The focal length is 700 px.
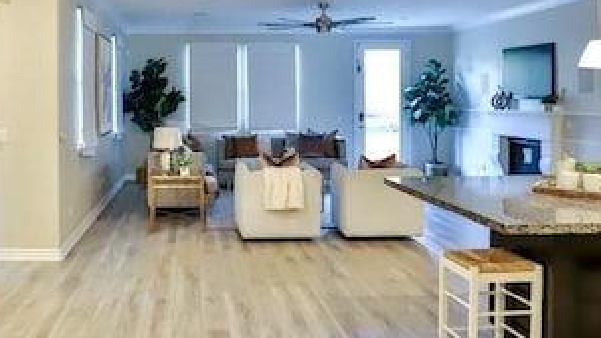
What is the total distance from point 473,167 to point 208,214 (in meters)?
5.16

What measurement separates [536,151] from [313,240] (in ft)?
13.4

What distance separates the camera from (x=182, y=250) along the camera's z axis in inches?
251

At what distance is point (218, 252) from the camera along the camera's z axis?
6.35 metres

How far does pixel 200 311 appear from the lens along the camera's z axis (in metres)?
4.58

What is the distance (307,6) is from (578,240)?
6.00m

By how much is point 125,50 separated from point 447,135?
5.67 metres

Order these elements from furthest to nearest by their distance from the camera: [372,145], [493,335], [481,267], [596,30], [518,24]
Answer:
[372,145] → [518,24] → [596,30] → [493,335] → [481,267]

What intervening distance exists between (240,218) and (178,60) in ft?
17.7

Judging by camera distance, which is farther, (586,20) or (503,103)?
(503,103)

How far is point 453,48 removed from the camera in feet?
40.5

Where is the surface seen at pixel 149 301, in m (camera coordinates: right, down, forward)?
(-1.03, 0.89, 4.74)

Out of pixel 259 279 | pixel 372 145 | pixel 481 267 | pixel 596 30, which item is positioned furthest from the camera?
pixel 372 145

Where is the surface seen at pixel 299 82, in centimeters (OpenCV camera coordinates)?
(-4, -149, 1200)

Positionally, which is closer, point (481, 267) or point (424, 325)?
point (481, 267)

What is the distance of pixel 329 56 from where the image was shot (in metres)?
12.1

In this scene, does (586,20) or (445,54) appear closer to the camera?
(586,20)

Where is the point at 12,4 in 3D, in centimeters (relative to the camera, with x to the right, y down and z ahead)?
(-240, -137, 551)

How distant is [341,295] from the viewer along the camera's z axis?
506 centimetres

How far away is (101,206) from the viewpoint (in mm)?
8379

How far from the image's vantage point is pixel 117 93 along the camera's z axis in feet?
33.7

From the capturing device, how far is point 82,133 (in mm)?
6857

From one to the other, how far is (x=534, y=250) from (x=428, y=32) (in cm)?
918
